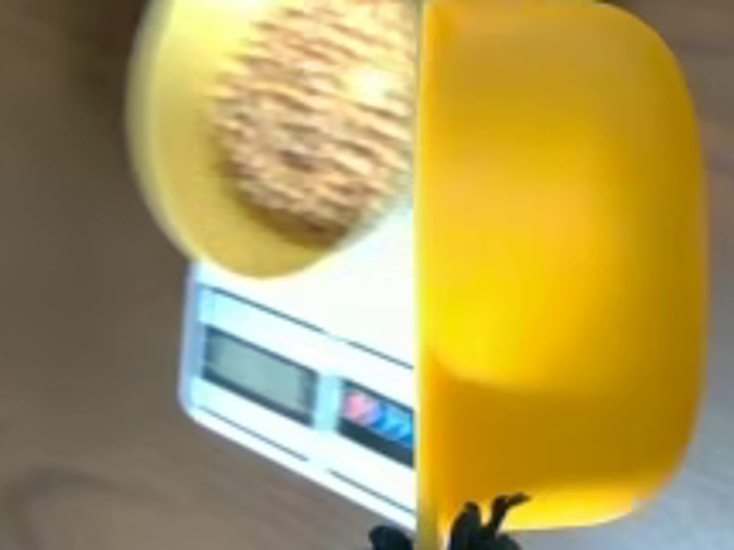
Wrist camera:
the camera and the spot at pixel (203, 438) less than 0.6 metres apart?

yes

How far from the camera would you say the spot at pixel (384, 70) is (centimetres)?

37 centimetres

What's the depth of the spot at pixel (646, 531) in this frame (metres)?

0.37 metres

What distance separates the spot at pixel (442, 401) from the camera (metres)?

0.11 metres

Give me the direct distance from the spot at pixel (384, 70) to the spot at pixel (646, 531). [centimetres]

18 centimetres

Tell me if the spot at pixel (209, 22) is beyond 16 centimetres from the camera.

yes

